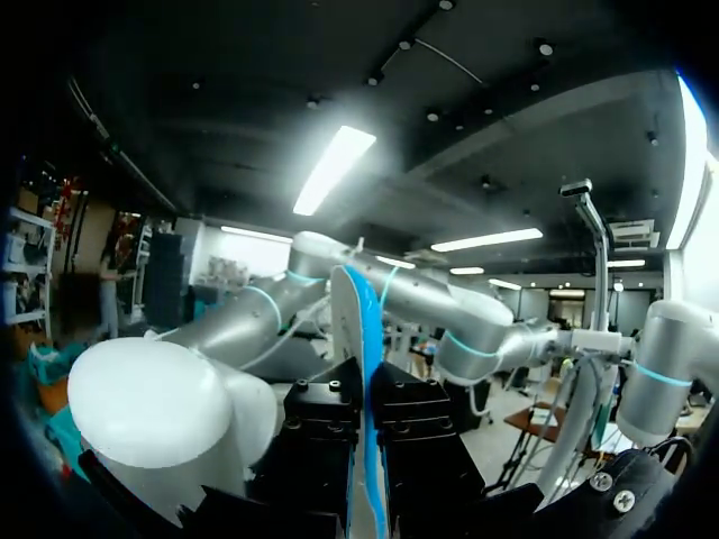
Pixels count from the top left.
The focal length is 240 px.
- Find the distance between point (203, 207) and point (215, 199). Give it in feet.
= 1.0
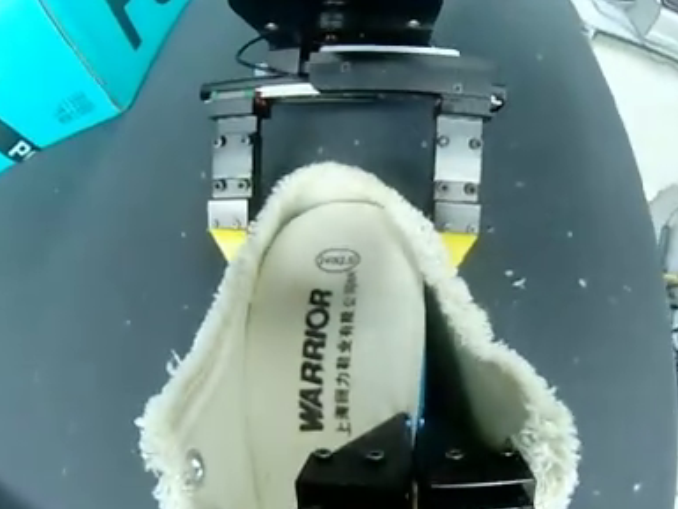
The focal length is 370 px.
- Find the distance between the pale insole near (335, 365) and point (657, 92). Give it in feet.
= 6.4
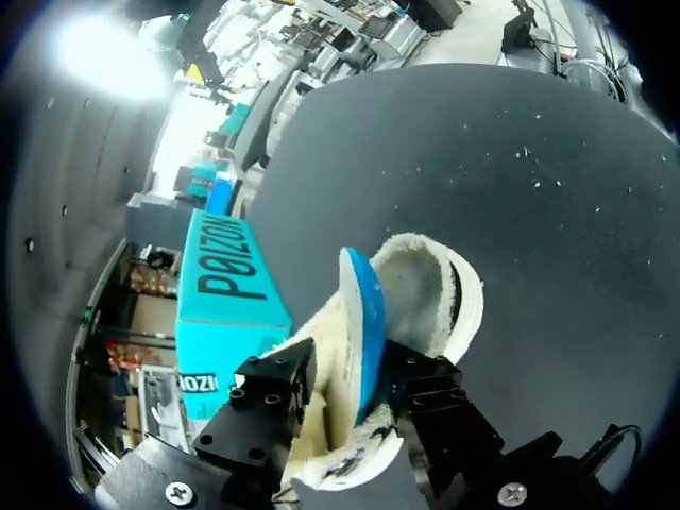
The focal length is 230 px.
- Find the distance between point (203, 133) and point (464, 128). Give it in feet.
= 18.1
